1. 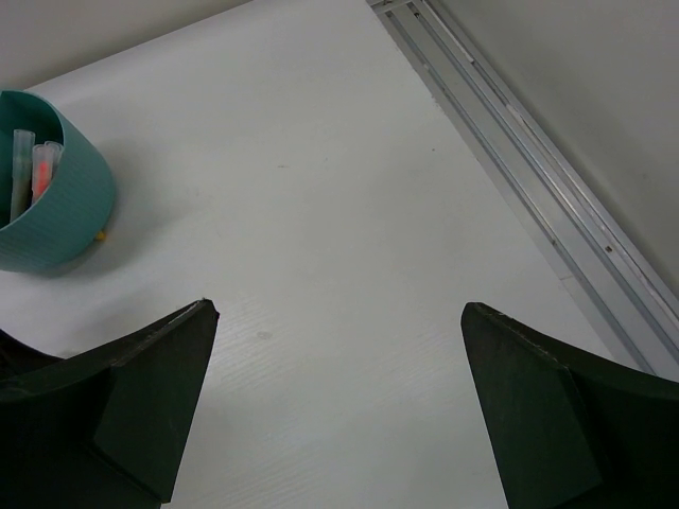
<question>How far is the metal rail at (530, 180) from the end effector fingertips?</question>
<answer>About 34.7 cm.</answer>
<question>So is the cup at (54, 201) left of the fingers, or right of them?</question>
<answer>Left.</answer>
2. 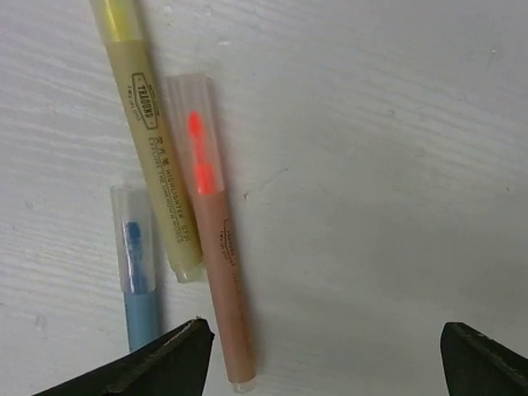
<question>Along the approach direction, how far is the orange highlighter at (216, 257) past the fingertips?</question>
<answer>About 2.9 cm.</answer>
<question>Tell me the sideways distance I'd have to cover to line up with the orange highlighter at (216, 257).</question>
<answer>Left by 3.8 cm.</answer>
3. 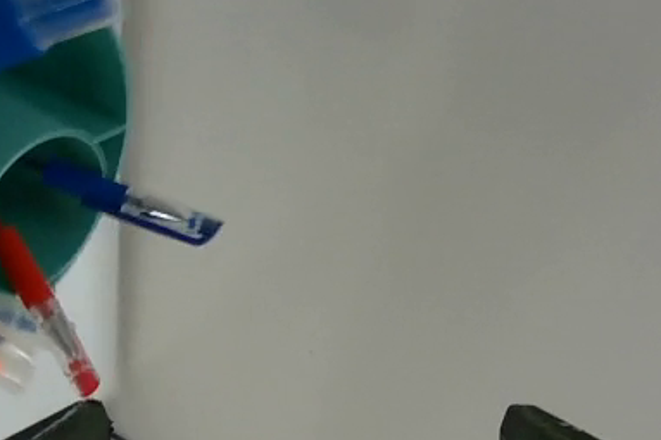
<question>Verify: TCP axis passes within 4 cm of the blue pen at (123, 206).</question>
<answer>No.</answer>
